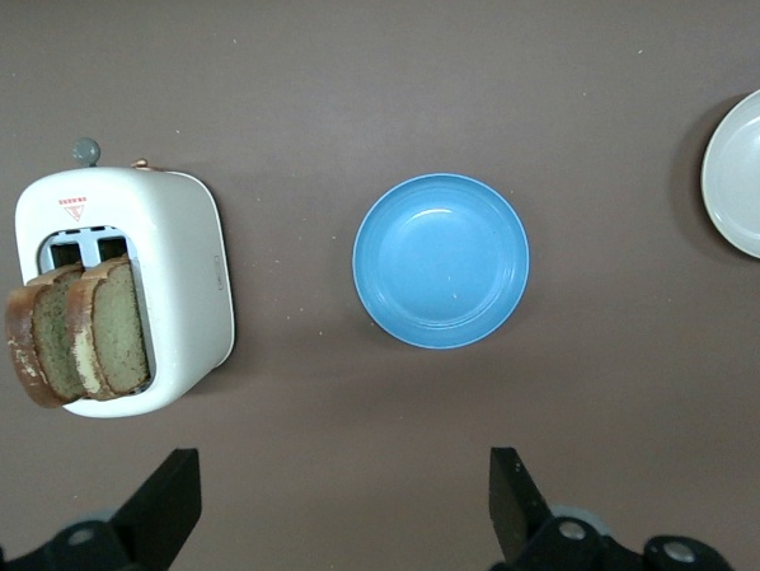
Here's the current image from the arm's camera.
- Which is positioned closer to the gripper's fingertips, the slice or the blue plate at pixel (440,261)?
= slice
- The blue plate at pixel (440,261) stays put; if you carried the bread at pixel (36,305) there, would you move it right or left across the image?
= right
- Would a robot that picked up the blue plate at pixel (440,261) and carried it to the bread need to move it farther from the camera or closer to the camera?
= closer
